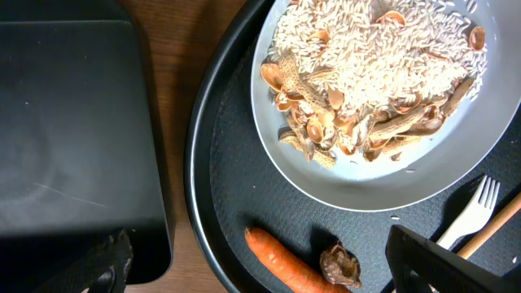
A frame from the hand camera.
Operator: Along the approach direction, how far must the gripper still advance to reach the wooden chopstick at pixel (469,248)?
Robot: 107 mm
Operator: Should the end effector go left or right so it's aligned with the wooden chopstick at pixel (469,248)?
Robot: Right
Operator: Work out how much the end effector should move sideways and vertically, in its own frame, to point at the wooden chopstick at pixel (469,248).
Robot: Right by 194 mm; down by 120 mm
